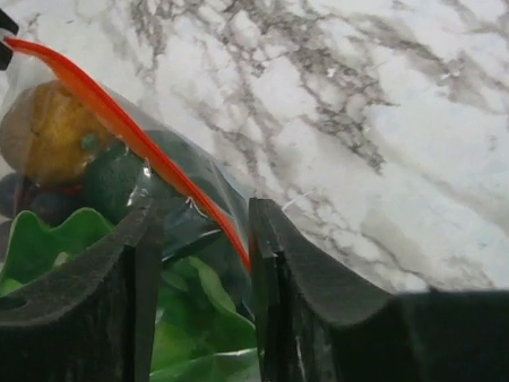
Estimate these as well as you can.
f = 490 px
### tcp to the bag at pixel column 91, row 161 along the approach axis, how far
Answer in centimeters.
5.3

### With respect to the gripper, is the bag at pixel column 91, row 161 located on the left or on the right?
left

